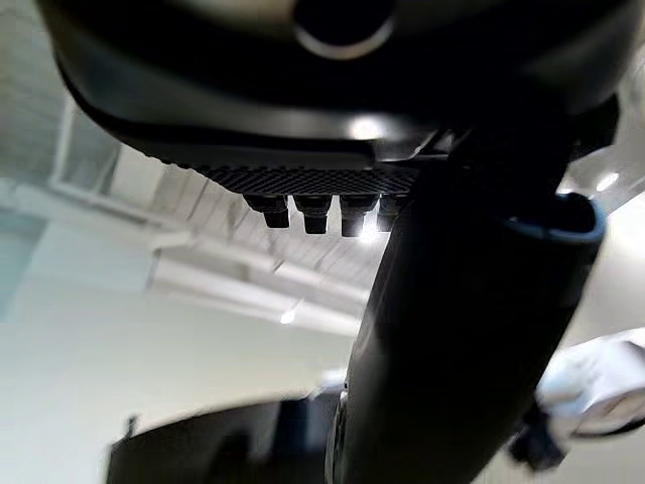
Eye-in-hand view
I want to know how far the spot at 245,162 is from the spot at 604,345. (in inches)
Approx. 11.0 inches
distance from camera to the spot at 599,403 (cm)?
Approx. 20.3 centimeters
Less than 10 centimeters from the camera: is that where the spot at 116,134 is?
Yes
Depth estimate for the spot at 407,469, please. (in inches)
Approx. 2.9 inches
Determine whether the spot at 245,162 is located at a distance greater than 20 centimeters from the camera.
No
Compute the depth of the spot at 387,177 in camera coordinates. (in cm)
Approx. 7.3 centimeters
